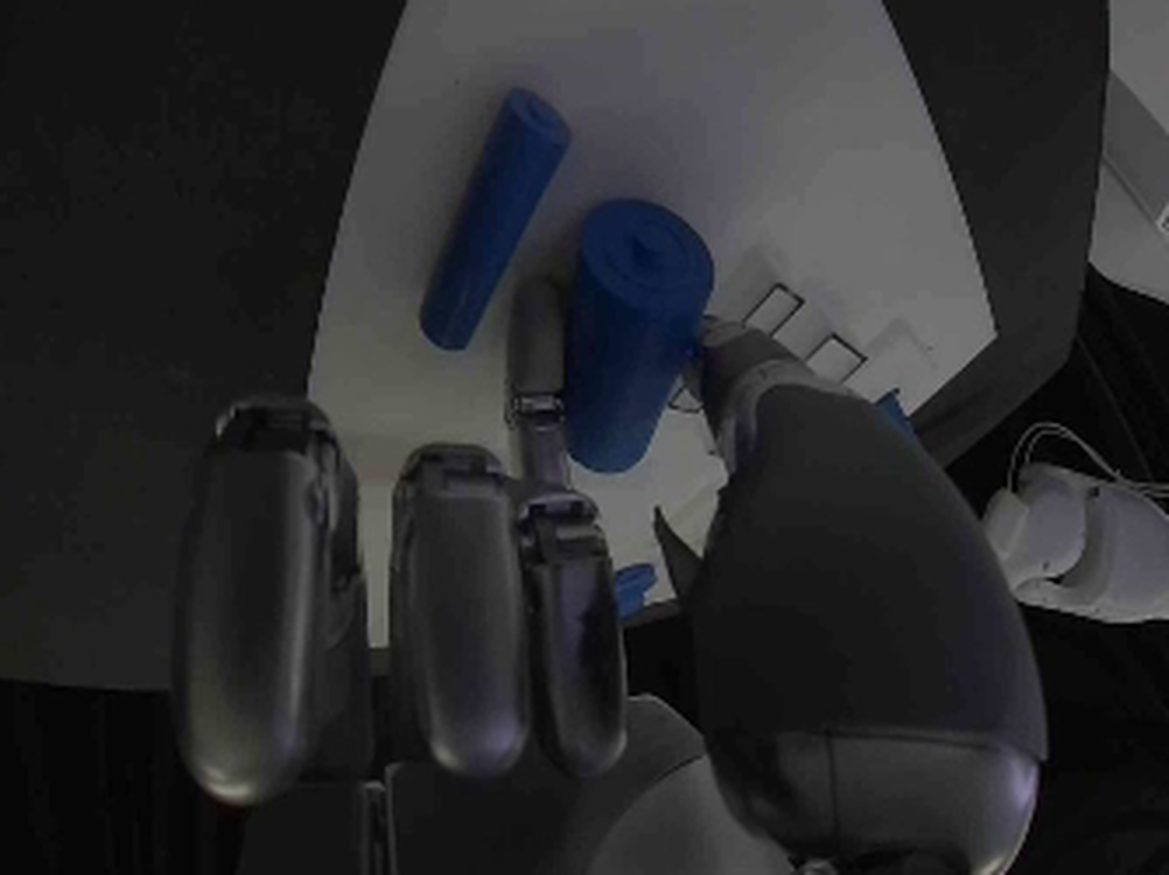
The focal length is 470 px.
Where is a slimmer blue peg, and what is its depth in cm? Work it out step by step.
Position in the image: (495, 218)
Edge pixels: (427, 342), (546, 104)
Size in pixels = √((546 - 427)² + (342 - 104)²) = 266 px
Real size ≈ 5.1 cm
Distance from the camera = focal length × real size / size in pixels = 470 × 5.1 / 266 = 9.0 cm
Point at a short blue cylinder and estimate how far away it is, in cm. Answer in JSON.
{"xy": [635, 330], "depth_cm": 10.2}
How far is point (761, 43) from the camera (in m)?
0.093
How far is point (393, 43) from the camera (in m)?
0.069
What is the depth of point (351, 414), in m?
0.128
